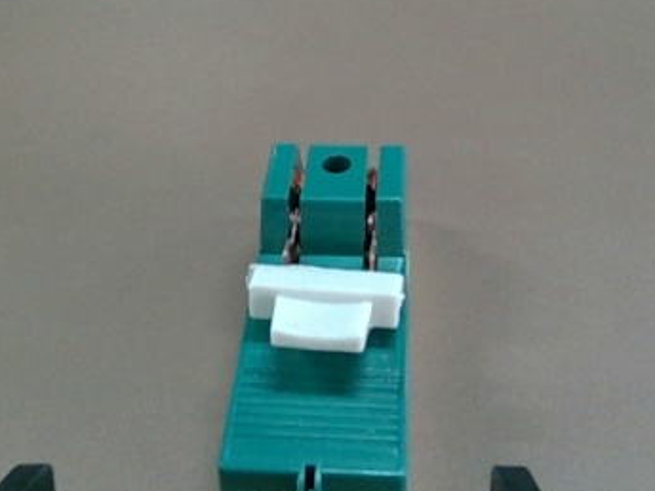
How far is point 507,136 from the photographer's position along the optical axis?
11.95 inches

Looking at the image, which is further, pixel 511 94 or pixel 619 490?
pixel 511 94

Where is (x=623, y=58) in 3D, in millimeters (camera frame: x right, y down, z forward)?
(140, -89, 346)

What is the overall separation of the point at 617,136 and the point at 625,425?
14.1cm

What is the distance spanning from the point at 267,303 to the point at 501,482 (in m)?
0.072

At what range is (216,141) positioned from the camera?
0.310 m

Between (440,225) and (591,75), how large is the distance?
12.9 cm

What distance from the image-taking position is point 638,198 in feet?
0.888

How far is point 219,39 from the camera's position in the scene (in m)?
0.377

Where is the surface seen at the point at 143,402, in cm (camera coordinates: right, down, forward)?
(-5.3, 4.5, 21.4)

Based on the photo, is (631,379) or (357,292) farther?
(631,379)

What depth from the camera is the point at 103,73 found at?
1.168 feet

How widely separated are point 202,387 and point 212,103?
156 millimetres

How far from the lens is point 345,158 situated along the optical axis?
8.61 inches

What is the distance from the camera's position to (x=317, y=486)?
0.540ft

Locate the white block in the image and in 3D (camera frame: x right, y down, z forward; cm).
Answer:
[326, 309], at (0.0, 1.5, 18.0)

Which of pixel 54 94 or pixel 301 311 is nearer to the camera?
pixel 301 311

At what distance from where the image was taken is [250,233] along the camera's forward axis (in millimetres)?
267
